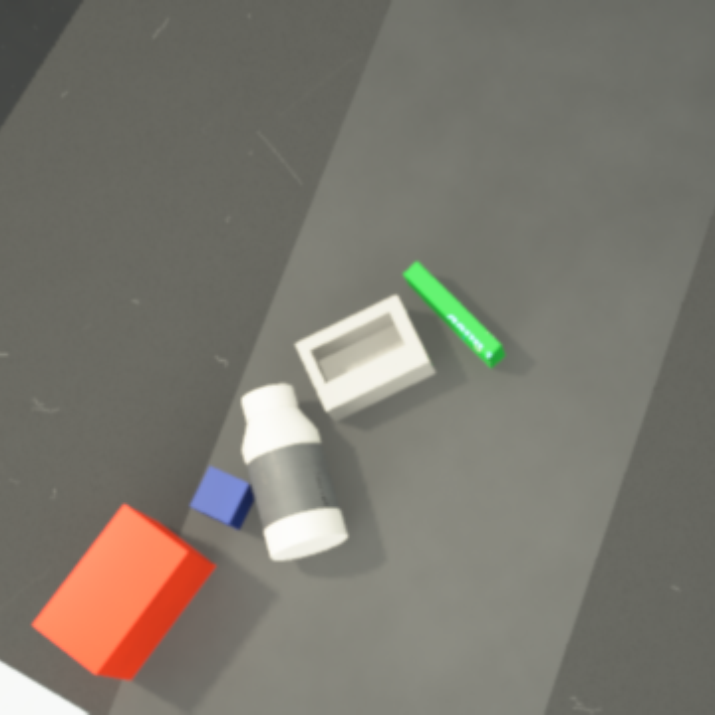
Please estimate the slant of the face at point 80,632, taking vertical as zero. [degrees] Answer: 90
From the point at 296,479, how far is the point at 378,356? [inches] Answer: 3.8
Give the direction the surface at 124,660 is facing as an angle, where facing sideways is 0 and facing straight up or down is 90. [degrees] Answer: 0
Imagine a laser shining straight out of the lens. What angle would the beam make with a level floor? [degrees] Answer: 72
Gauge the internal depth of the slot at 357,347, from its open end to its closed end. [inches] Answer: 1.0
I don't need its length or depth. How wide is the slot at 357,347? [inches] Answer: 0.9
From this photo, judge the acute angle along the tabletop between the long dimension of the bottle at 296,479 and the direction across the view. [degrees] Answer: 74
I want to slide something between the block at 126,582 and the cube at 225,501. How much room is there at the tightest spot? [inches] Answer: 0.7
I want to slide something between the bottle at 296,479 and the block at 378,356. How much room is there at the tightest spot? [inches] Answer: 0.4
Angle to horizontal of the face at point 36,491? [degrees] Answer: 0
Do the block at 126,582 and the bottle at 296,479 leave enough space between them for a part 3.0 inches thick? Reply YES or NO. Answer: NO.
